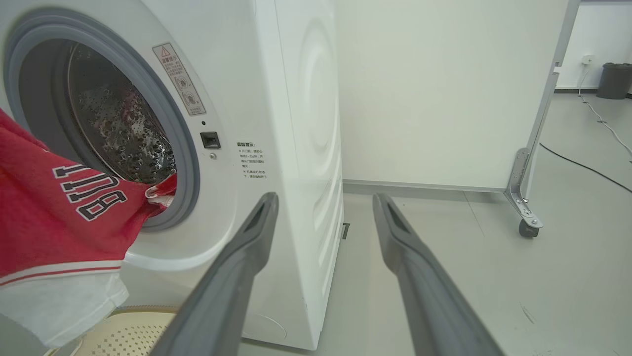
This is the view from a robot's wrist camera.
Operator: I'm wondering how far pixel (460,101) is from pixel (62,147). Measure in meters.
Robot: 0.944 metres
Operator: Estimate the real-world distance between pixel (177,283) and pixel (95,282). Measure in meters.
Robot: 0.137 metres
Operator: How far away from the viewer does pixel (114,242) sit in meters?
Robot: 0.327 metres
